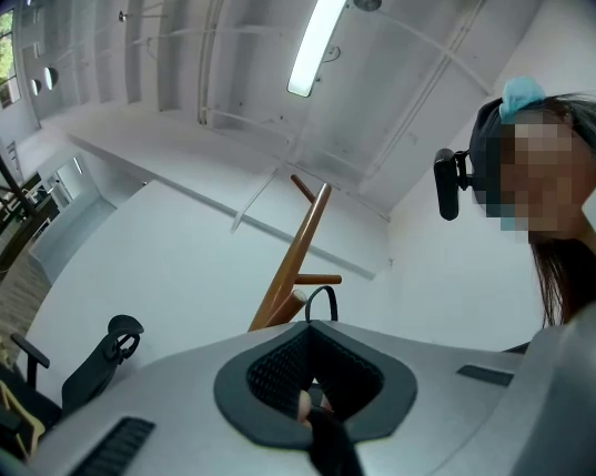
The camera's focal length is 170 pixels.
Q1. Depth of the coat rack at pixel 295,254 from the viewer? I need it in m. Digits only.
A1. 0.287

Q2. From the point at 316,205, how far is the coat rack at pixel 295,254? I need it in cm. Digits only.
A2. 16.0

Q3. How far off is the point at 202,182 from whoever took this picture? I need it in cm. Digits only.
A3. 140.8

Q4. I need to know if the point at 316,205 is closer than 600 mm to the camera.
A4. Yes

